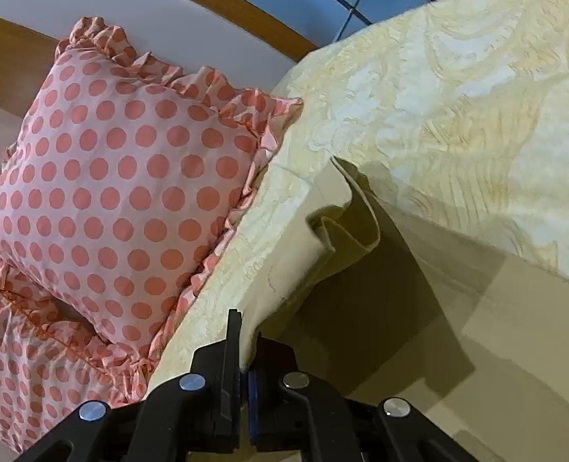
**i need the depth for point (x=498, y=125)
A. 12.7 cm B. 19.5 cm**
A

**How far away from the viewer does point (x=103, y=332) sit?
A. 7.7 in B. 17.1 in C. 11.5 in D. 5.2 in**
B

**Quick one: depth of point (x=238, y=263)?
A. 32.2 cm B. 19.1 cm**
A

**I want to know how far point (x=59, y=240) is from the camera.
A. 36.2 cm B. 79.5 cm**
A

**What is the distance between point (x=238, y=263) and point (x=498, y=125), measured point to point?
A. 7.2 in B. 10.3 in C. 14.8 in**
B

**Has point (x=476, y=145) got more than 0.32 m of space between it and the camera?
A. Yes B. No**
B

